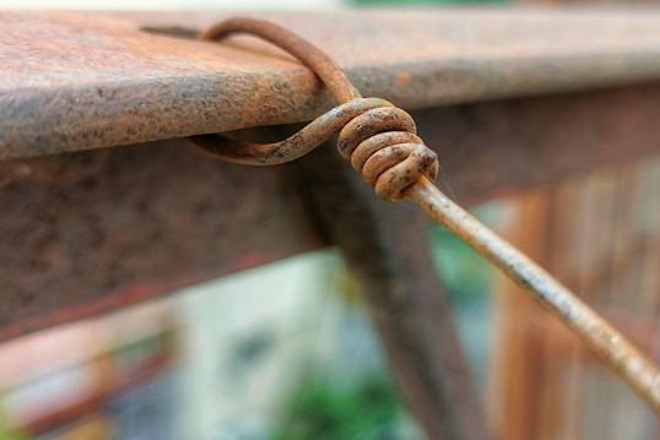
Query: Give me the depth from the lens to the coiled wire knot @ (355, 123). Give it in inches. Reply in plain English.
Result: Roughly 8.9 in from the viewpoint.
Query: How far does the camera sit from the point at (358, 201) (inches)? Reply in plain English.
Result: Looks like 11.8 in.
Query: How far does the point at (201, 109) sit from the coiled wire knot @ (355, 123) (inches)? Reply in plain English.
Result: Just about 1.1 in.
